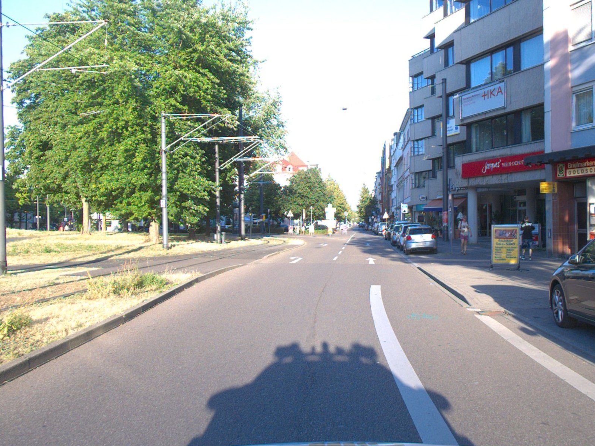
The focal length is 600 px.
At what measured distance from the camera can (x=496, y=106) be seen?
3518 cm

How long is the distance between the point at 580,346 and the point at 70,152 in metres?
34.7

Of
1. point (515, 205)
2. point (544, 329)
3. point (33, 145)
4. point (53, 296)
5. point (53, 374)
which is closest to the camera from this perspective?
point (53, 374)

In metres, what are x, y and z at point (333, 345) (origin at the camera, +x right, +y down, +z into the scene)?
(0.47, 1.50, 7.76)

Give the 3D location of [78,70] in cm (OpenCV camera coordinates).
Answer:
(-632, -421, 1763)

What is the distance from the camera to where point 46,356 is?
652 cm

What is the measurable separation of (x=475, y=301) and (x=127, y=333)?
22.0ft

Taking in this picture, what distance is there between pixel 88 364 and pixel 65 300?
5.99 metres

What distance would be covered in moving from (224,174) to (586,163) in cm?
3039

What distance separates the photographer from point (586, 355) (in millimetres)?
7005

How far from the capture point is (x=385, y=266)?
872 inches

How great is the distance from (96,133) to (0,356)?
32906mm

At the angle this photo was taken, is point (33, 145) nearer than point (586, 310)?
No

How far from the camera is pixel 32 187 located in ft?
149

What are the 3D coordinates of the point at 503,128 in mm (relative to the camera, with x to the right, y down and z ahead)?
(13772, -6063, 39549)

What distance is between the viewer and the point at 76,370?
6318mm

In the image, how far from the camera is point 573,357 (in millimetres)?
6927

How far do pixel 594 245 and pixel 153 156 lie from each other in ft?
103

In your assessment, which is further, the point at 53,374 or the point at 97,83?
the point at 97,83

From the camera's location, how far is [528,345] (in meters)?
7.63

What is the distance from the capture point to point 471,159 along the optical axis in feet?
124

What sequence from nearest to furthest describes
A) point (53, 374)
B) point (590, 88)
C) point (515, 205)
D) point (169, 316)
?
point (53, 374) → point (169, 316) → point (590, 88) → point (515, 205)

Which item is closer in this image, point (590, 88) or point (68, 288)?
point (68, 288)
